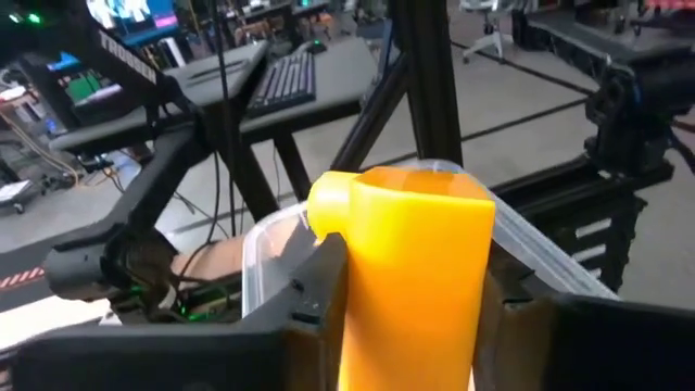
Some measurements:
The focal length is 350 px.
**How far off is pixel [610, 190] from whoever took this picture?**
40.9cm.

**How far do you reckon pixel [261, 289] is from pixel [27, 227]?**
349.4cm.

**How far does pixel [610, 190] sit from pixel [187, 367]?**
49.5cm.

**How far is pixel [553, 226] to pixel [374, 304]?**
40.6cm.

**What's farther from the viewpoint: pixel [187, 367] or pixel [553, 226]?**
Pixel [553, 226].

